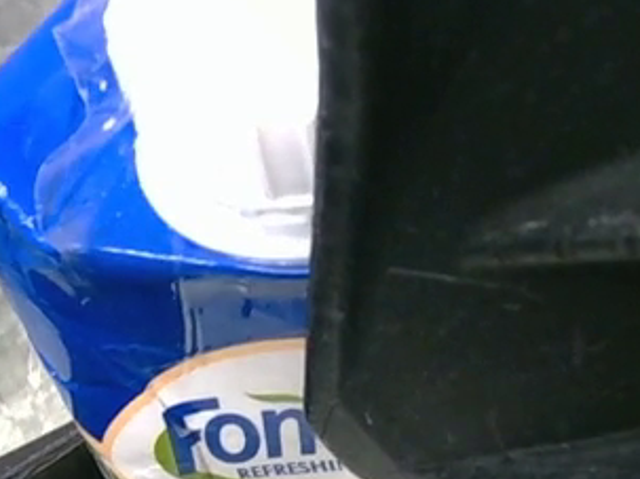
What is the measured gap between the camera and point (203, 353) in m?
0.077

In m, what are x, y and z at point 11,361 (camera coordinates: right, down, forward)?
(-0.128, 0.052, 0.357)

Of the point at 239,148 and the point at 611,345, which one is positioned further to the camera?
the point at 239,148

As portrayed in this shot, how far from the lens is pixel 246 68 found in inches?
3.11

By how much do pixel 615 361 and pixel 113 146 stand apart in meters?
0.048

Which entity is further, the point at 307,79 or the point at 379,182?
the point at 307,79

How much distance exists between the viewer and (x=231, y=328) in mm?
74

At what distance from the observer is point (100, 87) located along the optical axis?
82 millimetres

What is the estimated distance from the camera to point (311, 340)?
64 millimetres

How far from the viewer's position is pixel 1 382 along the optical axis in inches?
13.82

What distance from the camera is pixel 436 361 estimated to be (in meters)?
0.059

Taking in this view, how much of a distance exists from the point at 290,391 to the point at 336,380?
14 millimetres

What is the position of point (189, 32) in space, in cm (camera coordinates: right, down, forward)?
(-1.2, -2.0, 8.4)

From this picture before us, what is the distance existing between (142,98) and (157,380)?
1.05 inches

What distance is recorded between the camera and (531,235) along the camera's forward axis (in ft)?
0.160

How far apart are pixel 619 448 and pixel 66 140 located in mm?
55

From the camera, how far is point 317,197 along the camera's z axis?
2.12 inches

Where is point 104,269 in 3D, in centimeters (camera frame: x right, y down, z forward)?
(-1.8, 0.3, 7.1)

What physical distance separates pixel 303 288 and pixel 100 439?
0.117 ft
